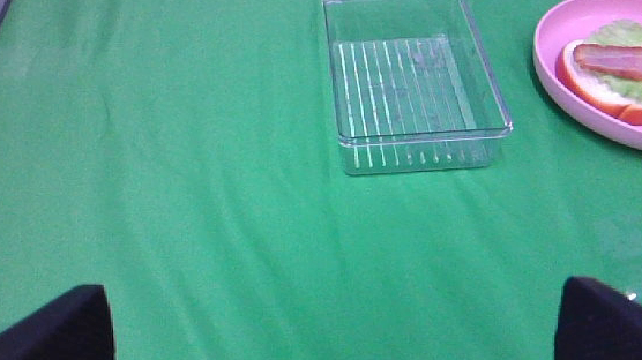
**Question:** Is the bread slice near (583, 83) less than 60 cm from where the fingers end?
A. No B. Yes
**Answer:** B

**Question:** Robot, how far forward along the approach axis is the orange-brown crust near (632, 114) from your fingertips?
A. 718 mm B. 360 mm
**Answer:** B

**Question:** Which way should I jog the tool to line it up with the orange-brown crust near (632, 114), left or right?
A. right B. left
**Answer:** A

